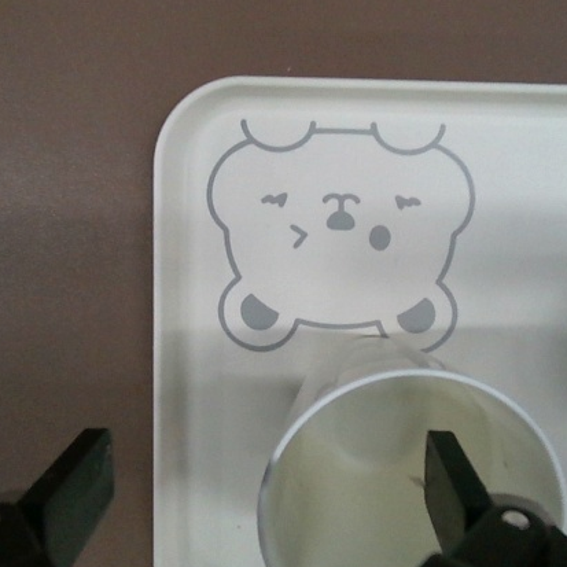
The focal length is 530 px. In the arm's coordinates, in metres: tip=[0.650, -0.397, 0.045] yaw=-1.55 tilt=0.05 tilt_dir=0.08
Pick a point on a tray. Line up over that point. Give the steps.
Tray: pixel (525, 231)
Spot straight below the gripper: (268, 459)
Gap right in the picture ~ 0.098 m
Gap up in the picture ~ 0.069 m
Picture right, in the arm's axes = (cos(yaw), sin(yaw)) = (cos(-1.55), sin(-1.55)) = (0.021, -1.000)
Picture up, in the arm's axes = (-sin(yaw), cos(yaw)) = (1.000, 0.021)
Move = gap right * picture right + gap up * picture up = 0.098 * (0.021, -1.000) + 0.069 * (1.000, 0.021) = (0.071, -0.097) m
Target = tip + move = (0.650, -0.397) + (0.071, -0.097) = (0.721, -0.494) m
Length of the move = sqrt(0.071**2 + (-0.097)**2) = 0.120 m
Already lined up (within 0.02 m)? 0.120 >= 0.02, so no
